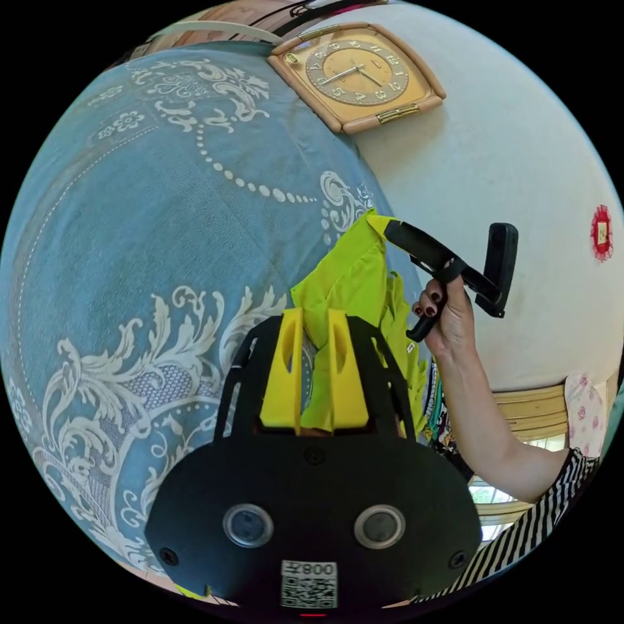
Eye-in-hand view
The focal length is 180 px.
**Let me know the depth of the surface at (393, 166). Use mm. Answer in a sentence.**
The surface at (393, 166) is at a depth of 463 millimetres.

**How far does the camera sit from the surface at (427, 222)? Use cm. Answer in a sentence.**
Seen from the camera, the surface at (427, 222) lies at a depth of 56.1 centimetres.

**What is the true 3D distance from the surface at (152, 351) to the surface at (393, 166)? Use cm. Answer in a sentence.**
The real-world distance between the surface at (152, 351) and the surface at (393, 166) is approximately 76.2 centimetres.

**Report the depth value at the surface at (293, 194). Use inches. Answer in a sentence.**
The distance between the lens and the surface at (293, 194) is 8.9 inches.

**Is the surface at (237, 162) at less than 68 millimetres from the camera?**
No

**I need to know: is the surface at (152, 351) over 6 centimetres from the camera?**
Yes

